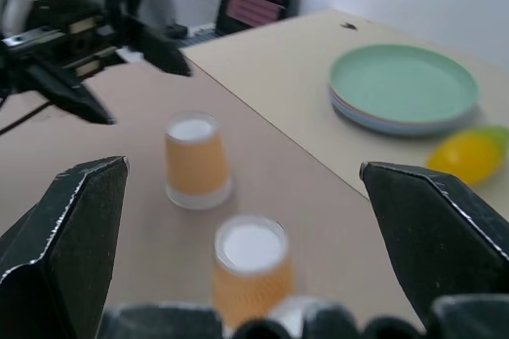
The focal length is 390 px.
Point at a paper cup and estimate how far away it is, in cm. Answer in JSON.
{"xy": [253, 276], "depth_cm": 25.5}
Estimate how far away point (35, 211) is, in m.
0.07
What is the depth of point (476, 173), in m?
0.39
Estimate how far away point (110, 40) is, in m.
0.29
